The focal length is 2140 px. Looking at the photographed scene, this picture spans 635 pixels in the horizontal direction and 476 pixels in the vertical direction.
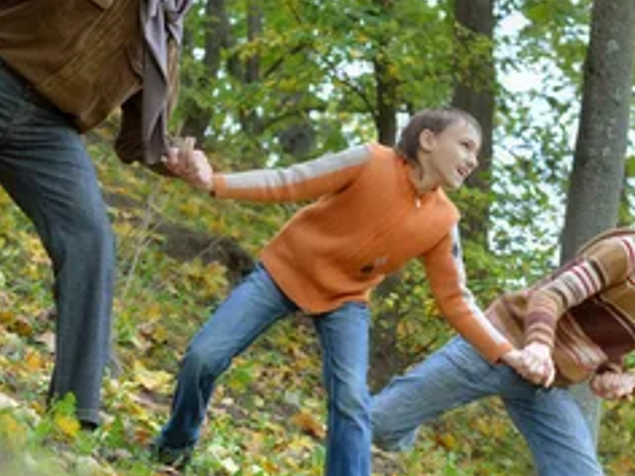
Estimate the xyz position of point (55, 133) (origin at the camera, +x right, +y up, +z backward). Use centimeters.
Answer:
(-90, 36, -751)

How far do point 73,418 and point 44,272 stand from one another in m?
4.48

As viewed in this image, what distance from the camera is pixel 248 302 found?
8.03 metres

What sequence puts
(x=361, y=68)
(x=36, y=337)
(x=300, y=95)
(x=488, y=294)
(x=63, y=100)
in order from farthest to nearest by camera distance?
(x=300, y=95)
(x=361, y=68)
(x=488, y=294)
(x=36, y=337)
(x=63, y=100)

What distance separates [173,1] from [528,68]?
36.8ft

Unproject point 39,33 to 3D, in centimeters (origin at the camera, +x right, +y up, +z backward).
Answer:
(-94, 69, -736)

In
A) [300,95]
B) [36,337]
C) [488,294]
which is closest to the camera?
[36,337]

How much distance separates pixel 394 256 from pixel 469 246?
228 inches

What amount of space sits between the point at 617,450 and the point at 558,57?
163 inches

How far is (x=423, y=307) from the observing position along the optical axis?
1396cm

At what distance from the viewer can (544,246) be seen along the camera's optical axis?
15.3 metres

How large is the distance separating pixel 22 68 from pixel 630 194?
16.4 metres

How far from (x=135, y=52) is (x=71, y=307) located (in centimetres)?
93

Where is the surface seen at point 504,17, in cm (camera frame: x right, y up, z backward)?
(167, 197, -1914)

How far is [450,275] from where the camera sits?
797 centimetres

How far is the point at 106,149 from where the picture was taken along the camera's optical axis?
56.9 feet

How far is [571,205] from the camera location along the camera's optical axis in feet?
35.1

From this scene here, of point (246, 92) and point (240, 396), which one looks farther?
point (246, 92)

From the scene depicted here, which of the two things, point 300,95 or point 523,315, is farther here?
point 300,95

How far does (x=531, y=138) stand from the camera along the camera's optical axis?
20083mm

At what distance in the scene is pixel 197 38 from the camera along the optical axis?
2914cm

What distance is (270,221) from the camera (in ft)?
56.7

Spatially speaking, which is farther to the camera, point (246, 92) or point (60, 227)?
point (246, 92)
